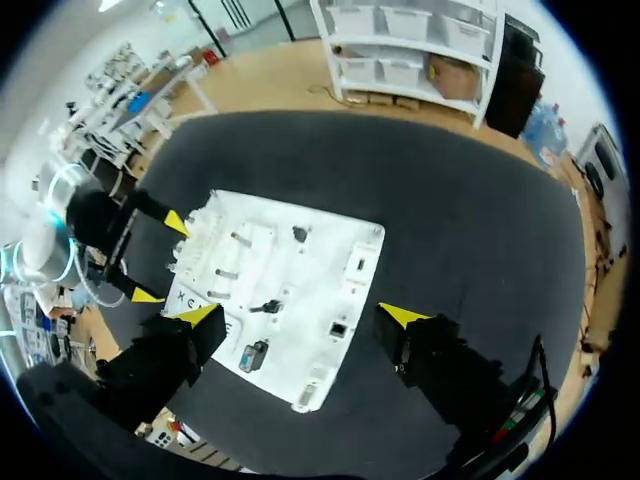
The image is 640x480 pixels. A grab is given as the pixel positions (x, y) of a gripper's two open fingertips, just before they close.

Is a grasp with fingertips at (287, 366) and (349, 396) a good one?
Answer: Yes

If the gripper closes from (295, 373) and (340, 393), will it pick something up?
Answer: Yes

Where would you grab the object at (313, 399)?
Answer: [[298, 377], [340, 390]]

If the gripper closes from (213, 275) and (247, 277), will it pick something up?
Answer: Yes

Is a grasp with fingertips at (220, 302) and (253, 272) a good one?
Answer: No

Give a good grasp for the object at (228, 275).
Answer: [[226, 285], [232, 265]]

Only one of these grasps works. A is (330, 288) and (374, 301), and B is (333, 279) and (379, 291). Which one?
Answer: B

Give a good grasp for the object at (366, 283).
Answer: [[340, 261], [383, 273]]

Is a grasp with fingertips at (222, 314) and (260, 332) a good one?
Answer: No

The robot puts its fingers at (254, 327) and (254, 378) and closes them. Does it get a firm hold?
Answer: Yes

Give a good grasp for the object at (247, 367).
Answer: [[255, 373], [265, 334]]

